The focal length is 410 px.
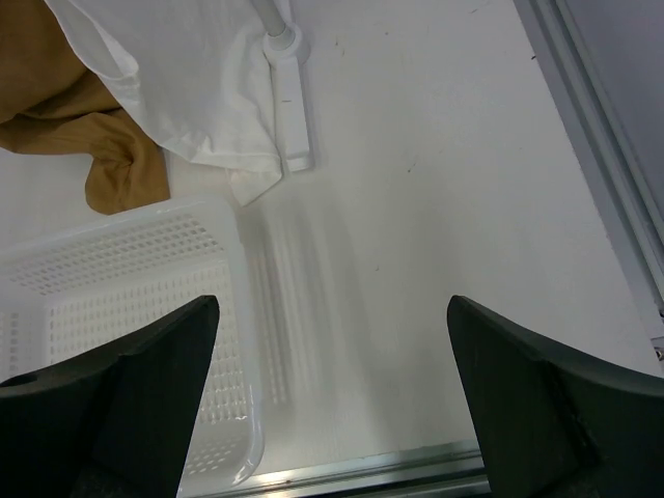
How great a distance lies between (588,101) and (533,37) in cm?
10.6

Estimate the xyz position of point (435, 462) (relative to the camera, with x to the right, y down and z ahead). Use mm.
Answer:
(97, 204, 394)

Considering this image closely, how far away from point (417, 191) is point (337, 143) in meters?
0.12

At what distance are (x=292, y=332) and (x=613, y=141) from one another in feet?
1.38

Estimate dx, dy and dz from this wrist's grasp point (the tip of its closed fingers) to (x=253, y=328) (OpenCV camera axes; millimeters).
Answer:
(-70, 46, 204)

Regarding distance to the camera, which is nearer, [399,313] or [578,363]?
[578,363]

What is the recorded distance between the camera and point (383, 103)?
498 millimetres

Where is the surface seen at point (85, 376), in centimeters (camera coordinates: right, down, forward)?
(-4.8, 2.4, 7.7)

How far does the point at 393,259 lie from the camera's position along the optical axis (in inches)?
17.67

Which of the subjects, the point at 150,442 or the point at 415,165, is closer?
the point at 150,442

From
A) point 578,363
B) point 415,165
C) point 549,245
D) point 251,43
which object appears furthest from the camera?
point 251,43

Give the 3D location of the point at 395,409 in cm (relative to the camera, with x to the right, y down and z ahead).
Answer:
(6.1, 15.8, 41.2)

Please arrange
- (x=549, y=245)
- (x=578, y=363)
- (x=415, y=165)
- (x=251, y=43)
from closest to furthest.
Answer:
(x=578, y=363)
(x=549, y=245)
(x=415, y=165)
(x=251, y=43)

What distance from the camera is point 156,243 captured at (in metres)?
0.44

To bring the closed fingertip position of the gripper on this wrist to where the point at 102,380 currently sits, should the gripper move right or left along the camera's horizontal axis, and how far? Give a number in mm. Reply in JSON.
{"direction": "left", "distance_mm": 43}

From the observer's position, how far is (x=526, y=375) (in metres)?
0.09

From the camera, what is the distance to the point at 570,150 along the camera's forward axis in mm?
444

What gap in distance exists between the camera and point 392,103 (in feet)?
1.63

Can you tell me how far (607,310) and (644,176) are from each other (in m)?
0.16

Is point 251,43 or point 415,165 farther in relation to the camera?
point 251,43

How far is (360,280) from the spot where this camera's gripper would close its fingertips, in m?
0.30

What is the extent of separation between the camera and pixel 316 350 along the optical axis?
440 mm

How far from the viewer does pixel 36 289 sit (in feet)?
1.60

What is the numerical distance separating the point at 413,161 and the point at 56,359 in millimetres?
494

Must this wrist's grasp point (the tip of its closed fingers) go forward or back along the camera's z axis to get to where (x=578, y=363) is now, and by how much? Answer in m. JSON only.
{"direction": "back", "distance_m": 0.064}

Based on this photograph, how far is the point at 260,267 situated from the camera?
47.4cm

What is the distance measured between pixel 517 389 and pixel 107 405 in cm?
8.8
